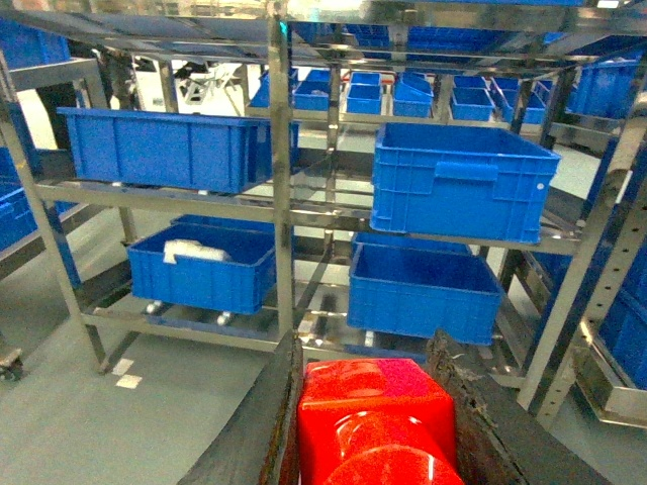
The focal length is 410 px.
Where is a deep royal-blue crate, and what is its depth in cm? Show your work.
Position in the image: (218, 154)
Endpoints: (162, 185), (167, 113)
Span in pixels = √((167 - 162)² + (185 - 113)²) = 72 px
Actual span ≈ 17.2 cm
Depth = focal length · actual span / span in pixels = 410 · 17.2 / 72 = 97.9 cm
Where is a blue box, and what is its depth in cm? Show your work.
Position in the image: (407, 292)
Endpoints: (349, 284), (500, 303)
Span in pixels = √((500 - 349)² + (303 - 284)²) = 152 px
Actual span ≈ 40.7 cm
Depth = focal length · actual span / span in pixels = 410 · 40.7 / 152 = 109.8 cm
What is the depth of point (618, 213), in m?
0.860
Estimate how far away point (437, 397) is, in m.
0.075
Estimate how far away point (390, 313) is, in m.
1.152
